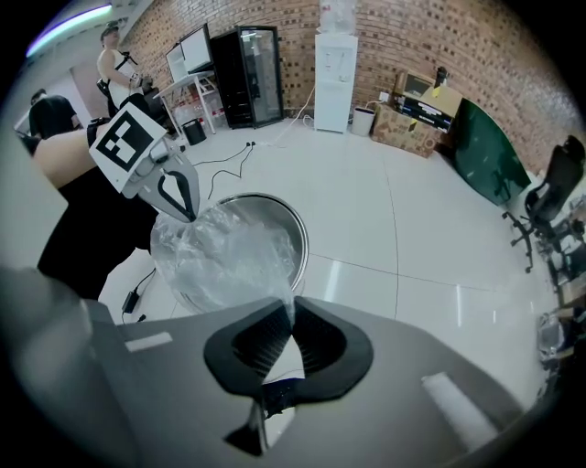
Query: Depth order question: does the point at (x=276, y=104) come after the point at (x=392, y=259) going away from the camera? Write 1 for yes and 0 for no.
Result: 1
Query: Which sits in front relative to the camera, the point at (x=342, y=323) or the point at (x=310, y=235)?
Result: Closer: the point at (x=342, y=323)
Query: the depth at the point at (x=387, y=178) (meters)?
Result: Maybe 0.737 meters.
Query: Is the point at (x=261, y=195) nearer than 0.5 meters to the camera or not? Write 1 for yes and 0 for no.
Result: 1
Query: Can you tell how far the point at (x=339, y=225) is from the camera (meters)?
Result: About 0.576 meters.
